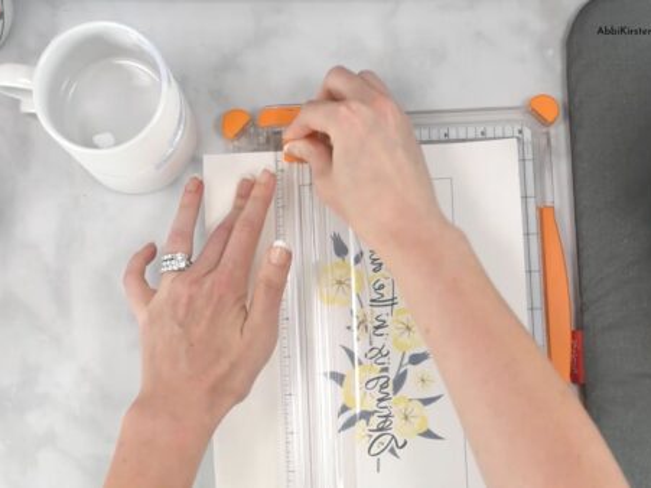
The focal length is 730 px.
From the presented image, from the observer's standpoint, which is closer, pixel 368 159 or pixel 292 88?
pixel 368 159

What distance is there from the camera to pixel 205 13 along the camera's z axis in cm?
61

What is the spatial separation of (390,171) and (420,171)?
0.02 meters

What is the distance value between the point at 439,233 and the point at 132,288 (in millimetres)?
234

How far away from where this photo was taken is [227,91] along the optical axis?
1.97 feet

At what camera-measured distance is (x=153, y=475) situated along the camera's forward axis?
0.46 meters

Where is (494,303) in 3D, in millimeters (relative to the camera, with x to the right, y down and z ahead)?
(102, 36, 443)

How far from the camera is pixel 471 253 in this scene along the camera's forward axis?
465 millimetres

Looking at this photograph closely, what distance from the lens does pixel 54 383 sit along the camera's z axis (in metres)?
0.58

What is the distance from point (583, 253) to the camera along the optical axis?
1.90 feet

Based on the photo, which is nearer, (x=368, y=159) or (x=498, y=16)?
(x=368, y=159)

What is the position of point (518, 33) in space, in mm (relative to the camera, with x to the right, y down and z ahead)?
(160, -174, 607)

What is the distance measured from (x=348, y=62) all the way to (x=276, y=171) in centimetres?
11

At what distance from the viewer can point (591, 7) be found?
0.60 metres

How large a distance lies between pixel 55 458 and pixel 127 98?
285 millimetres

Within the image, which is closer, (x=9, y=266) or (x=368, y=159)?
(x=368, y=159)

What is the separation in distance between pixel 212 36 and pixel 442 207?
0.78 ft

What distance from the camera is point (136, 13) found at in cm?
61

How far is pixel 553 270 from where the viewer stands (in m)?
0.58

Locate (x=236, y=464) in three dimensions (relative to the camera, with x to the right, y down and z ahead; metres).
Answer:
(-0.07, 0.17, 0.55)

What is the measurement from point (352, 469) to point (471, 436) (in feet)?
0.47
